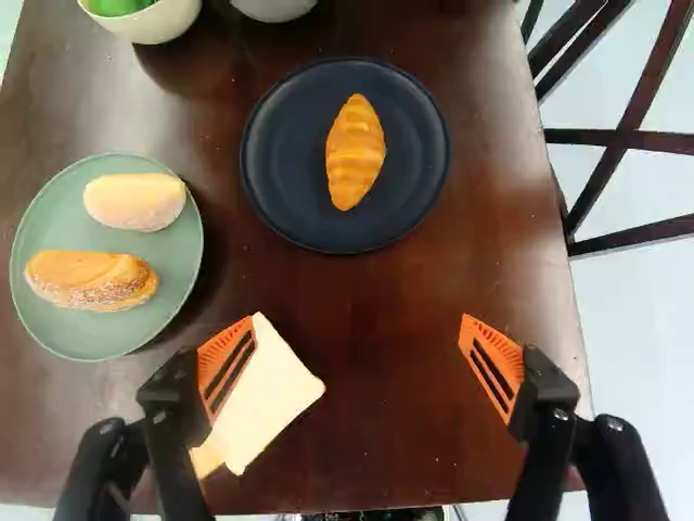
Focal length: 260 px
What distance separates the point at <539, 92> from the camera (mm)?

It's about 500mm away.

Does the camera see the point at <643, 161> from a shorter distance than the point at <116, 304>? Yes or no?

No.

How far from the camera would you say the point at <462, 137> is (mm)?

About 326mm from the camera.

